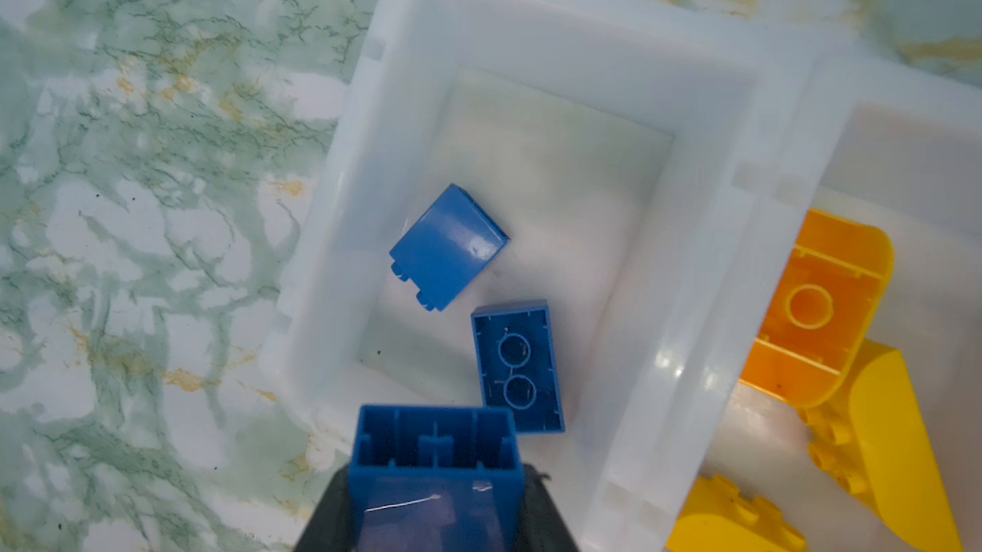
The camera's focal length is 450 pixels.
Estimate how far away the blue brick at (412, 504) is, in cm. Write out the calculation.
True size ≈ 3.0 cm
Opposite edges: (353, 503), (518, 507)
Size in the image = √((518 − 353)² + (507 − 503)²) = 165 px
Distance = focal length × true size / size in the image = 450 × 3.0 / 165 = 8.2 cm
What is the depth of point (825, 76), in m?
0.115
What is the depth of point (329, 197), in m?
0.147
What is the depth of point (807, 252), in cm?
14.4
